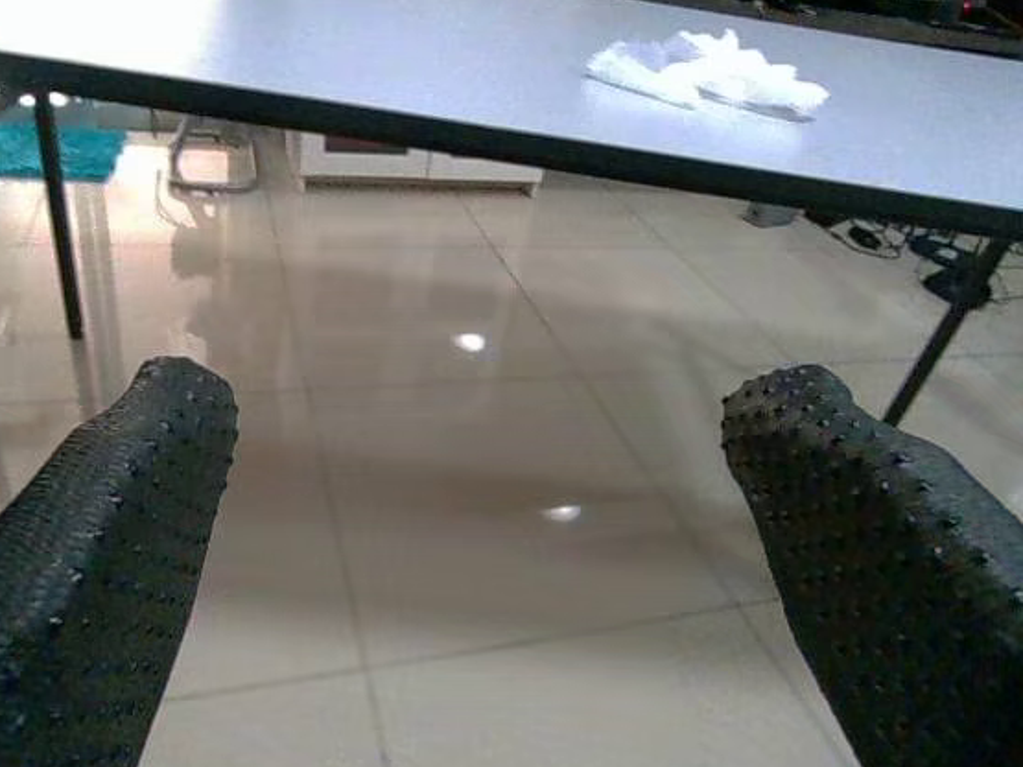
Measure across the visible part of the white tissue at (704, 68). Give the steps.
Physical span ≈ 16.0 cm
Edge pixels: (591, 59), (795, 76)
Apparent span = sqrt((795 - 591)^2 + (76 - 59)^2) = 205 px
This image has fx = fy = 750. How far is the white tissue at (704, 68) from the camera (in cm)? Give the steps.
Depth = focal length * physical span / apparent span = 750 * 16.0 / 205 = 58.5 cm
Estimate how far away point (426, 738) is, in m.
0.790
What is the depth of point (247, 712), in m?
0.792
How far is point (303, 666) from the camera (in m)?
0.838
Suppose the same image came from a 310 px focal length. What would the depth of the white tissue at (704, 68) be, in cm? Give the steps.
Depth = focal length * physical span / apparent span = 310 * 16.0 / 205 = 24.2 cm
